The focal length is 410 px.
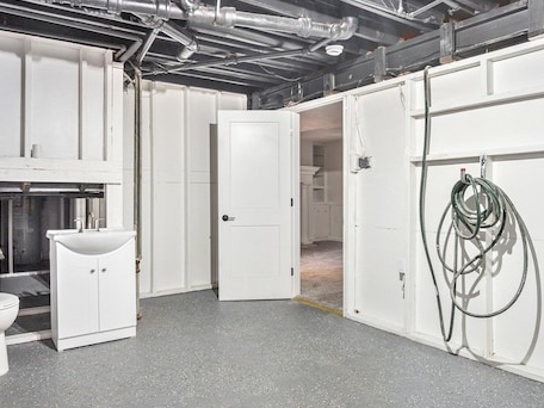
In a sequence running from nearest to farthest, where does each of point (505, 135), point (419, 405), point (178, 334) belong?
point (419, 405) → point (505, 135) → point (178, 334)

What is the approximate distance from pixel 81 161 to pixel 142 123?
119 cm

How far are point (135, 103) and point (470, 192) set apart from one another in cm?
288

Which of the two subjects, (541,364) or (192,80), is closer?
(541,364)

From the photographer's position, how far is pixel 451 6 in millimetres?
2909

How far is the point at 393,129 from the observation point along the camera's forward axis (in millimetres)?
3384

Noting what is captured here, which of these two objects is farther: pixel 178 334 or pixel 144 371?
pixel 178 334

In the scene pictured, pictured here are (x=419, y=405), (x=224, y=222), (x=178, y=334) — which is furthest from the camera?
(x=224, y=222)

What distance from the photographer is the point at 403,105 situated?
3.28m

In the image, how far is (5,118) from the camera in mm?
2894

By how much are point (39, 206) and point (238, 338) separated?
9.83ft

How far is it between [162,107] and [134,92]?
1.53ft

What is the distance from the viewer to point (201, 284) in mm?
4678

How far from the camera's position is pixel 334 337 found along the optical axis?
3277 millimetres

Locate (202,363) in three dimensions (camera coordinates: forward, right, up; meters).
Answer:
(2.73, -0.47, -1.06)

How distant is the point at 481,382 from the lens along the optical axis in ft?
8.48

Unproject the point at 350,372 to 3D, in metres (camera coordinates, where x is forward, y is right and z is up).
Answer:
(2.65, 0.49, -1.07)

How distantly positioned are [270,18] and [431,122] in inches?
56.0

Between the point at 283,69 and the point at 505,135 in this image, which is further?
the point at 283,69

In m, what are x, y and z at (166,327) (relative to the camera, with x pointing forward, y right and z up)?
(3.41, -0.90, -1.04)

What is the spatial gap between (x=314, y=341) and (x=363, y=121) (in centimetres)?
190

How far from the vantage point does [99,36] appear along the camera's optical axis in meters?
3.34

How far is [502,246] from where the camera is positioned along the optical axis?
282 cm
